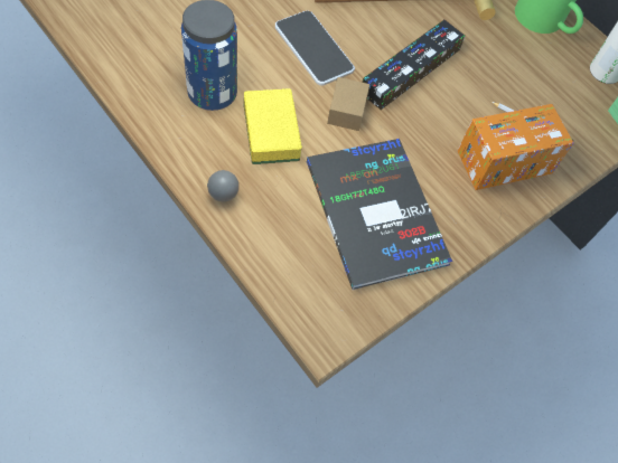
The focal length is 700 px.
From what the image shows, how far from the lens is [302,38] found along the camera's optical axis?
110.6 centimetres

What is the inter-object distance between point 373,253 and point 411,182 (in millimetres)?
129

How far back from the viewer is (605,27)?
1318mm

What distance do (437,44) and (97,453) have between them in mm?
994

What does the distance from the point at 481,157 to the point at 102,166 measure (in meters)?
1.034

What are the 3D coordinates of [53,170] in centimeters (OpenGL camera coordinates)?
(-60.6, 14.4, -167.5)

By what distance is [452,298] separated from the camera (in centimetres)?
160.6

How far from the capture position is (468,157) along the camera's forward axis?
1006 millimetres

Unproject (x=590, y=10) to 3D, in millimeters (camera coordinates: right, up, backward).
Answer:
(535, 420, -1326)

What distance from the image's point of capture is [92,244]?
62.66 inches

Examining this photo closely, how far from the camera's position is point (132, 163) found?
1.703 metres

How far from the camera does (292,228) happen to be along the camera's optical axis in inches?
37.43

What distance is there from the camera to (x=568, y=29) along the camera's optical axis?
45.07 inches

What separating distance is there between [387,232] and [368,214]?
3.7 centimetres

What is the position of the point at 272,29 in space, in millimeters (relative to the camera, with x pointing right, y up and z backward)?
(-58, 321, -1121)

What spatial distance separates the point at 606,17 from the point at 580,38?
18.1 centimetres

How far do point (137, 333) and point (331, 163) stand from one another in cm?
71.9

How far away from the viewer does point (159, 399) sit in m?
1.437
